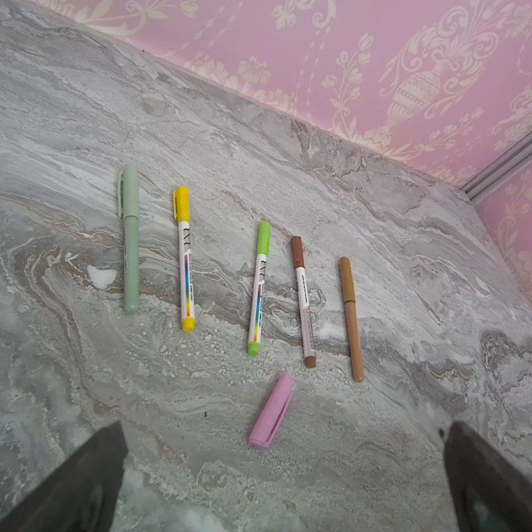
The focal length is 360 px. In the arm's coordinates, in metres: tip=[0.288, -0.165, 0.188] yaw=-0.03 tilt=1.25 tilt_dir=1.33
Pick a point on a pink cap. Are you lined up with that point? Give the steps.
Pink cap: at (265, 426)
Spot straight below the gripper: (118, 519)
Error right in the picture: about 0.089 m
Error up in the picture: about 0.056 m
Picture right, in the arm's axes = (cos(yaw), sin(yaw)) = (cos(-0.03), sin(-0.03)) = (1.000, -0.030)
Picture up, in the arm's axes = (-sin(yaw), cos(yaw)) = (0.030, 1.000)
Move = error right * picture right + error up * picture up = 0.089 * (1.000, -0.030) + 0.056 * (0.030, 1.000) = (0.091, 0.053) m
New position = tip + move = (0.288, -0.165) + (0.091, 0.053) = (0.379, -0.112) m
Distance to move = sqrt(0.091^2 + 0.053^2) = 0.105 m
Lined up (within 0.02 m)? 0.105 >= 0.02, so no
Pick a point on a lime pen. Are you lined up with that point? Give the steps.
Lime pen: at (265, 227)
Spot straight below the gripper: (118, 519)
Error right in the picture: about 0.084 m
Error up in the picture: about 0.245 m
Picture right, in the arm's axes = (cos(yaw), sin(yaw)) = (cos(-0.03), sin(-0.03)) = (1.000, -0.030)
Picture up, in the arm's axes = (-sin(yaw), cos(yaw)) = (0.030, 1.000)
Move = error right * picture right + error up * picture up = 0.084 * (1.000, -0.030) + 0.245 * (0.030, 1.000) = (0.091, 0.242) m
New position = tip + move = (0.288, -0.165) + (0.091, 0.242) = (0.379, 0.077) m
Distance to move = sqrt(0.091^2 + 0.242^2) = 0.259 m
Lined up (within 0.02 m)? 0.259 >= 0.02, so no
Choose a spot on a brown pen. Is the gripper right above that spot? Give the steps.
Brown pen: at (343, 264)
Spot straight below the gripper: (118, 519)
Error right in the picture: about 0.191 m
Error up in the picture: about 0.238 m
Picture right, in the arm's axes = (cos(yaw), sin(yaw)) = (cos(-0.03), sin(-0.03)) = (1.000, -0.030)
Picture up, in the arm's axes = (-sin(yaw), cos(yaw)) = (0.030, 1.000)
Move = error right * picture right + error up * picture up = 0.191 * (1.000, -0.030) + 0.238 * (0.030, 1.000) = (0.198, 0.232) m
New position = tip + move = (0.288, -0.165) + (0.198, 0.232) = (0.486, 0.067) m
Distance to move = sqrt(0.198^2 + 0.232^2) = 0.305 m
Lined up (within 0.02 m)? 0.305 >= 0.02, so no
